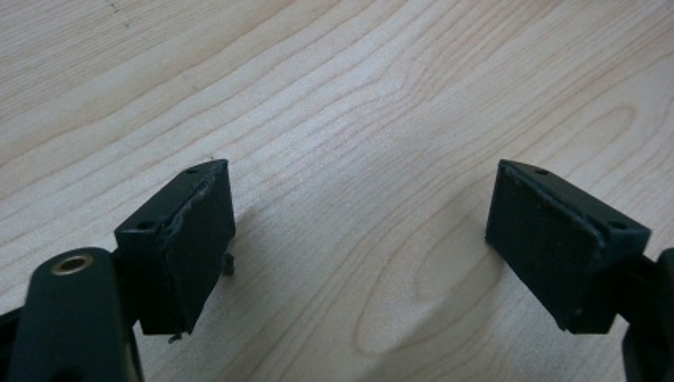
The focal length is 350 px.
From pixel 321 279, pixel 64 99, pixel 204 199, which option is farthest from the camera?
pixel 64 99

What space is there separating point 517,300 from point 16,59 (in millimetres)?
190

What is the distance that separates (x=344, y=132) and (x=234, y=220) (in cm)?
4.6

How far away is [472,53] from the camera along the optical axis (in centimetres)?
13.2

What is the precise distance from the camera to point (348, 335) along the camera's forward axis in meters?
0.090

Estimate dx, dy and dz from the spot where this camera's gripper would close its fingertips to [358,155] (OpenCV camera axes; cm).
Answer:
(0.2, -0.7, 0.5)

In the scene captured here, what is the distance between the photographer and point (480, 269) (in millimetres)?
97

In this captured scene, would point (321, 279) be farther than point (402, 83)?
No

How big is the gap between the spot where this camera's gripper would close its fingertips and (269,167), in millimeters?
27

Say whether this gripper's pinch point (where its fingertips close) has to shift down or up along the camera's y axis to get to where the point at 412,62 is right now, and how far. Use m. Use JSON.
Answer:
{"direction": "up", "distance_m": 0.044}

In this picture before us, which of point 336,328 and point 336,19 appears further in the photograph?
point 336,19

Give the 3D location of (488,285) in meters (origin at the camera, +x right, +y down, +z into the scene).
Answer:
(0.042, 0.026, 0.095)

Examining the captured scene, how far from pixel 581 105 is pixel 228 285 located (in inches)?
5.23

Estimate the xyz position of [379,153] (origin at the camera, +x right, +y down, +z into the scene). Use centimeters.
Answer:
(1.4, -1.2, 11.3)

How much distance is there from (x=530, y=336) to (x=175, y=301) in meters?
0.087

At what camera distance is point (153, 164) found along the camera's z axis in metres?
0.110

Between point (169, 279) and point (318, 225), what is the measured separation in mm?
48

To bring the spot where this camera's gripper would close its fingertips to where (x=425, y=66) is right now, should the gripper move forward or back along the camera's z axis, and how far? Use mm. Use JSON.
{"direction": "forward", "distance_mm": 22}

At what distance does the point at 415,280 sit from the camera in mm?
96

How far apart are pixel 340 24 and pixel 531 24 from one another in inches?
3.06

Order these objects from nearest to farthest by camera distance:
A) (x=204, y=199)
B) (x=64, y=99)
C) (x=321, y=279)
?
(x=204, y=199), (x=321, y=279), (x=64, y=99)

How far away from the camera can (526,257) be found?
7.9cm

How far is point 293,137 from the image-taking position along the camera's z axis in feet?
0.380

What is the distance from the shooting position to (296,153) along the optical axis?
11.3 centimetres

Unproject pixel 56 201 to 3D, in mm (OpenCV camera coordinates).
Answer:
(-86, 3, 104)

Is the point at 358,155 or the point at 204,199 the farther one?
the point at 358,155

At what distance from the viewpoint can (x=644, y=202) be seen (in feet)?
0.349
